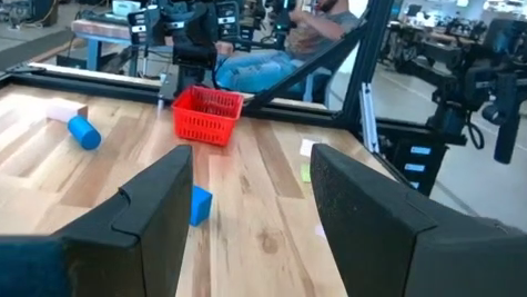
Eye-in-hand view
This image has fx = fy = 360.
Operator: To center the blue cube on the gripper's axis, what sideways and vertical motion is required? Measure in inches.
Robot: Left by 1.5 inches and down by 7.2 inches
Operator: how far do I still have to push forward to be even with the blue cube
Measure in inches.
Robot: Roughly 9.8 inches
